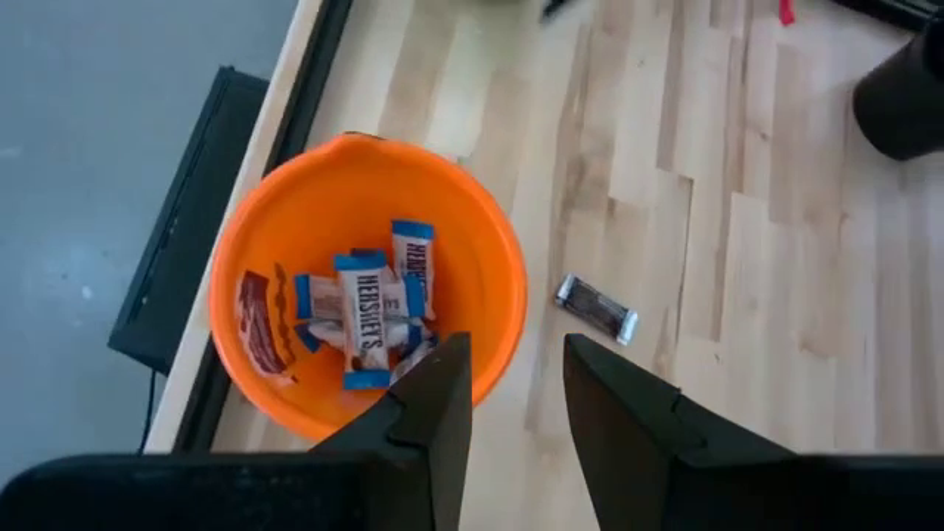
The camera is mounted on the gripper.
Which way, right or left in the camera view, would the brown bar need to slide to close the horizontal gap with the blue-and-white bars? left
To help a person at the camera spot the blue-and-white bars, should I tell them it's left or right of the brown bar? left
